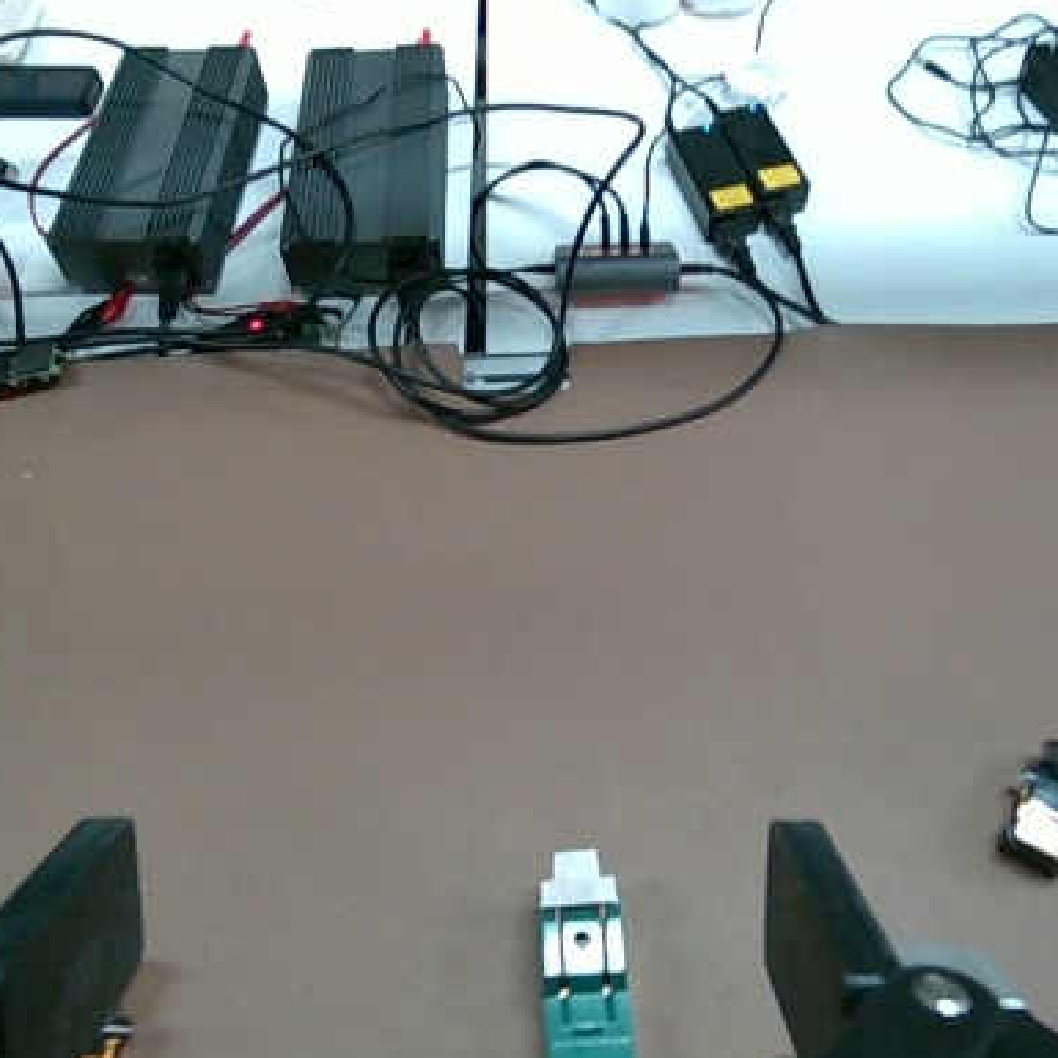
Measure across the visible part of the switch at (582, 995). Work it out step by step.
Physical size ≈ 4.2 cm
Endpoints: (544, 998), (629, 992)
Apparent size = √((629 - 544)² + (998 - 992)²) = 85 px
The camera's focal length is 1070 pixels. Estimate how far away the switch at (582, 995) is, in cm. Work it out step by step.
Depth = focal length × physical size / apparent size = 1070 × 4.2 / 85 = 52.9 cm
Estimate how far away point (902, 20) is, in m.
1.017
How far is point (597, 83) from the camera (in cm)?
97.3
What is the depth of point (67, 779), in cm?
62.4
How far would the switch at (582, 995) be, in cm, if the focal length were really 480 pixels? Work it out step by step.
Depth = focal length × physical size / apparent size = 480 × 4.2 / 85 = 23.7 cm
